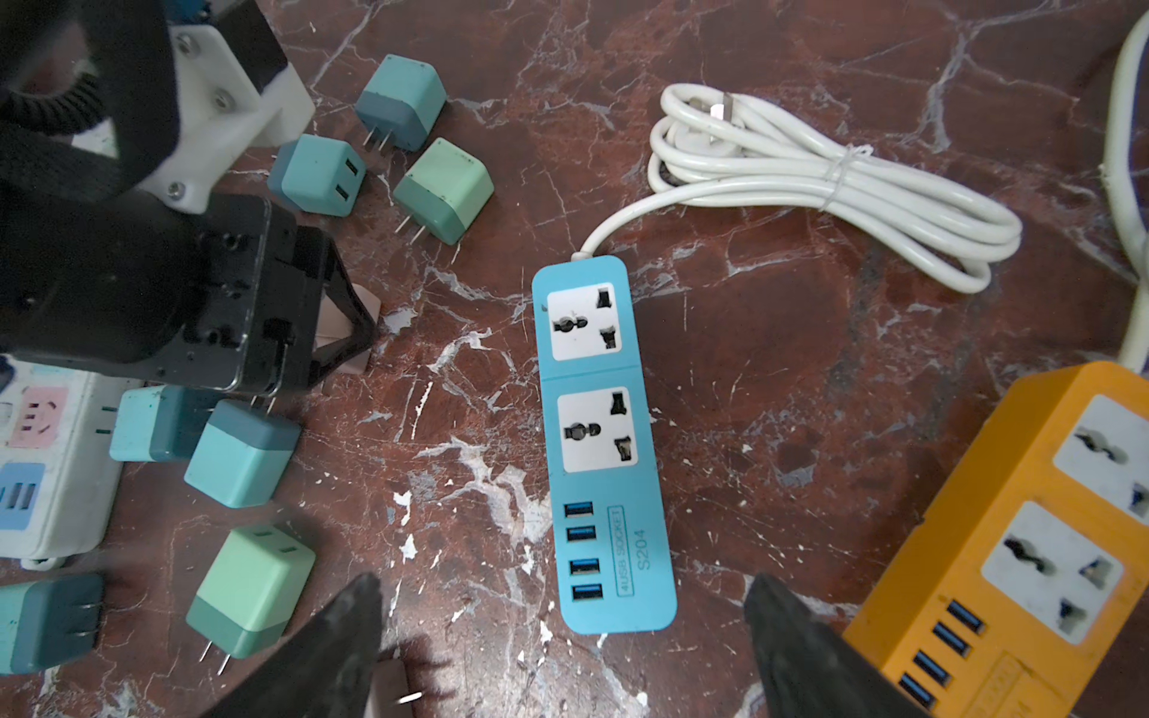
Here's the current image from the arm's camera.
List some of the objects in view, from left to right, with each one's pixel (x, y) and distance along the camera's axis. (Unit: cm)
- teal plug adapter: [242, 454]; 21.8 cm
- green plug adapter: [246, 601]; 20.1 cm
- teal plug adapter: [310, 173]; 25.6 cm
- teal plug adapter: [402, 102]; 25.7 cm
- green plug adapter: [445, 190]; 23.6 cm
- blue power strip: [613, 560]; 17.4 cm

